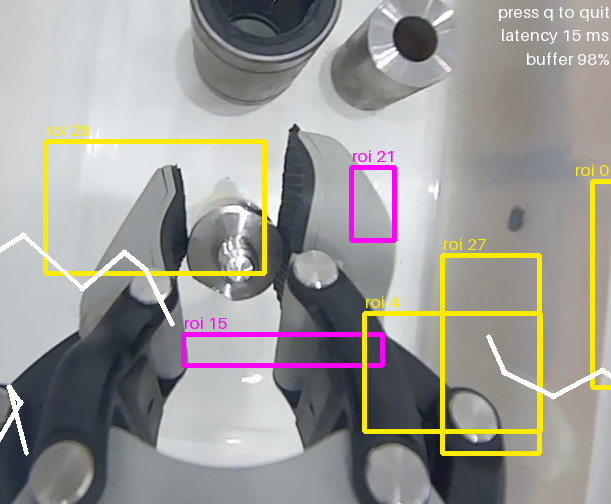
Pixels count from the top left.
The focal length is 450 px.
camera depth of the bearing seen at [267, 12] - 0.18 m
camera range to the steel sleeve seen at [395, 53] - 0.16 m
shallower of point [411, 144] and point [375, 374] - point [375, 374]
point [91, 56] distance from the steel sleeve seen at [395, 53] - 0.13 m
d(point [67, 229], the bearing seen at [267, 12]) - 0.13 m
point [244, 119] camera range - 0.20 m
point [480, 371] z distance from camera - 0.20 m
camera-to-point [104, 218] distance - 0.20 m
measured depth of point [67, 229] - 0.19 m
